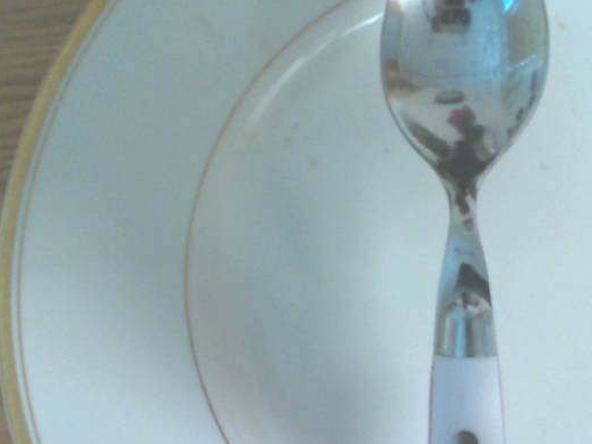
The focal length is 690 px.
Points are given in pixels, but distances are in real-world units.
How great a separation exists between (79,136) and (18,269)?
0.037 m

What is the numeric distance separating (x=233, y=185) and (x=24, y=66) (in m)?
0.062

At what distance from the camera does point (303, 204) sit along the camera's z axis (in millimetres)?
184

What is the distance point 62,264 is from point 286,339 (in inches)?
2.35

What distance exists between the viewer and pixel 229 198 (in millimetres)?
183

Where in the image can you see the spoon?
(462,122)

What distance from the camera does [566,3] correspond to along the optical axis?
18.2 centimetres

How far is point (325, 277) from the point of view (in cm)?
18.2

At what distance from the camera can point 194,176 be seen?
18.2cm

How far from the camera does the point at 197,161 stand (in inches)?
7.16

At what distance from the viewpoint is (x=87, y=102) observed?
17.8 centimetres

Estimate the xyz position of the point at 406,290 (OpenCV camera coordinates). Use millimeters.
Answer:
(29, 18, 181)

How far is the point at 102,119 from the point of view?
0.179 meters

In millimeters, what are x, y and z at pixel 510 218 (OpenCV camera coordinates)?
(56, -1, 180)

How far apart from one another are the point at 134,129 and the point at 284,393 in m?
0.078
